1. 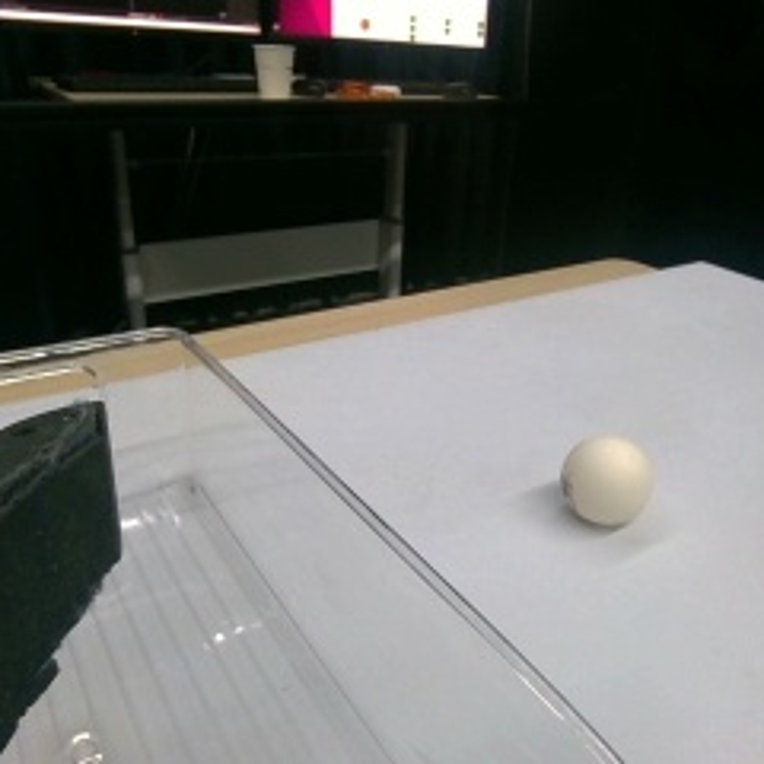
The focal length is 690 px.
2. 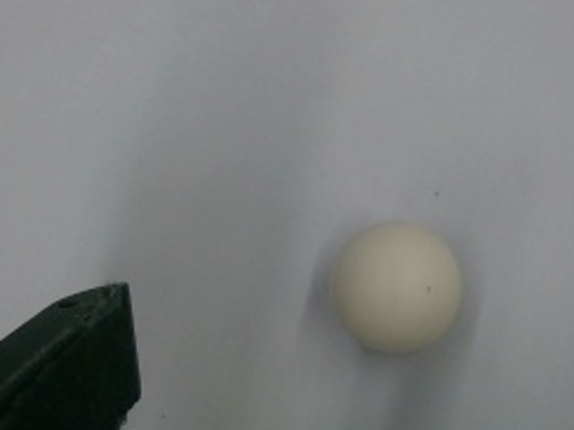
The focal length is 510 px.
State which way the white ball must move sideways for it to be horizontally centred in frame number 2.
left
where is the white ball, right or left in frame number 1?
right
